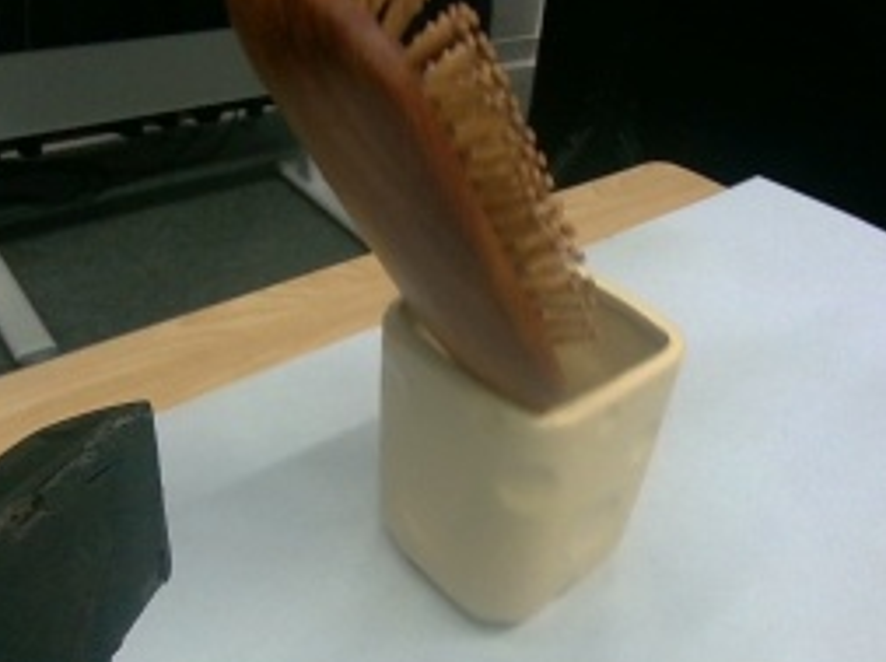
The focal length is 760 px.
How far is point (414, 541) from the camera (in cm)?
29.2
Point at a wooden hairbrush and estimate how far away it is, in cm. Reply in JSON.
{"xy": [400, 110], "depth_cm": 14.8}
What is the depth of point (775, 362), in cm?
44.4
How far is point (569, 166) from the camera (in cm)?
157.2
